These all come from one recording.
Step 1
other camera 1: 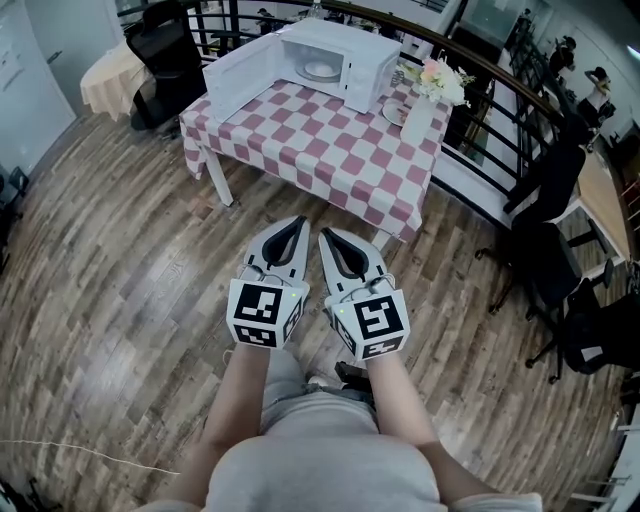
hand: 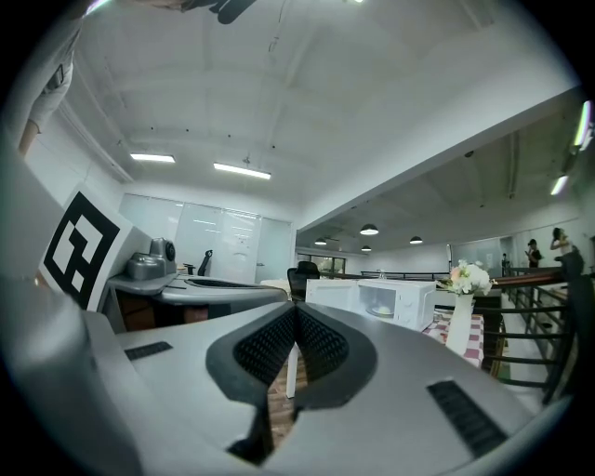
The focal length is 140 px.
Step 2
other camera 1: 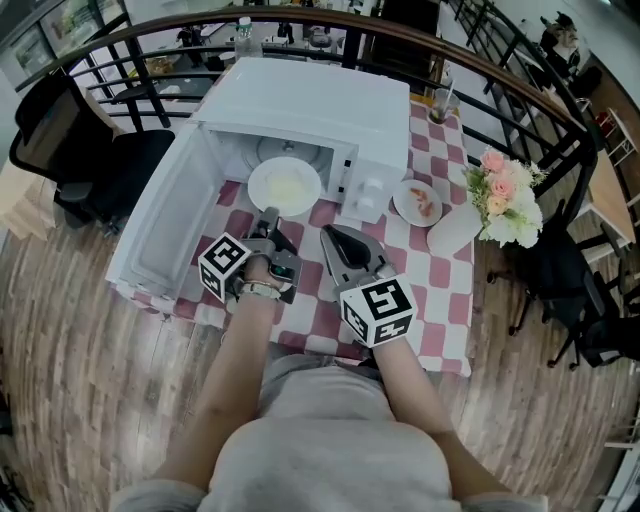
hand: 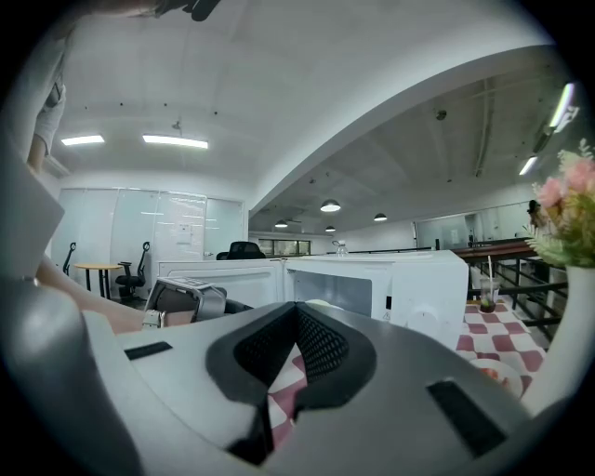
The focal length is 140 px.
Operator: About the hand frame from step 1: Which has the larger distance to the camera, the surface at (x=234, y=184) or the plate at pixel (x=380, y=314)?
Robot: The surface at (x=234, y=184)
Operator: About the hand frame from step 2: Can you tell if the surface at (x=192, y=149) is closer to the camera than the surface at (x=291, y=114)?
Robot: No
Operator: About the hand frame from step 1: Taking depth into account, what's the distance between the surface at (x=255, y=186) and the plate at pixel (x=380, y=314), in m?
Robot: 4.20 metres
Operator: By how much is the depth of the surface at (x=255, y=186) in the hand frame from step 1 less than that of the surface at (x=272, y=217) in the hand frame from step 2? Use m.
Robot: 1.85 metres
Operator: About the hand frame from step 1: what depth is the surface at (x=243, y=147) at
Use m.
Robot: 2.96 metres
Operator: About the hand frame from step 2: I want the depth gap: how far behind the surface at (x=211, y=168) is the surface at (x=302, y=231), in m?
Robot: 2.87 metres
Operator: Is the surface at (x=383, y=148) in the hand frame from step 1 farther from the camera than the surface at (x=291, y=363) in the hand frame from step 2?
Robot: Yes
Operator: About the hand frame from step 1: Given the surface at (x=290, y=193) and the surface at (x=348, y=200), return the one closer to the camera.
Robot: The surface at (x=348, y=200)
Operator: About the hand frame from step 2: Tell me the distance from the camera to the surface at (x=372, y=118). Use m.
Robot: 0.93 metres
